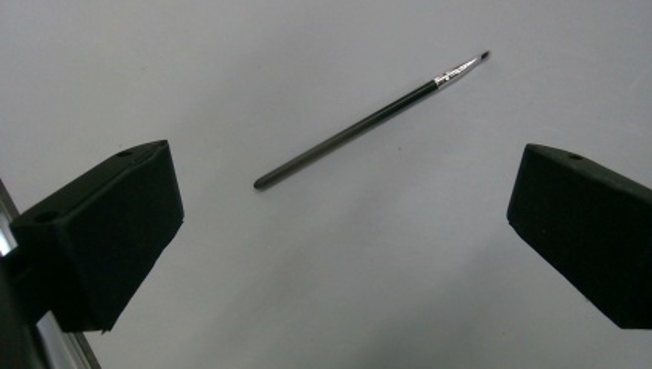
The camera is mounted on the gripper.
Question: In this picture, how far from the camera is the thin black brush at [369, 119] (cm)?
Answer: Maybe 18.6 cm.

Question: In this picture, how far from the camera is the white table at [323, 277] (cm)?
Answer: Maybe 17.1 cm.

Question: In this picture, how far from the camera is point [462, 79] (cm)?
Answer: Maybe 18.6 cm.

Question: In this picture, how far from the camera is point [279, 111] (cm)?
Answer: Maybe 19.4 cm.

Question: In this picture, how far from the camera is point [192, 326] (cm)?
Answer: Maybe 17.3 cm.

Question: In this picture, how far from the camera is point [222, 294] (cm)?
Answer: Maybe 17.5 cm.

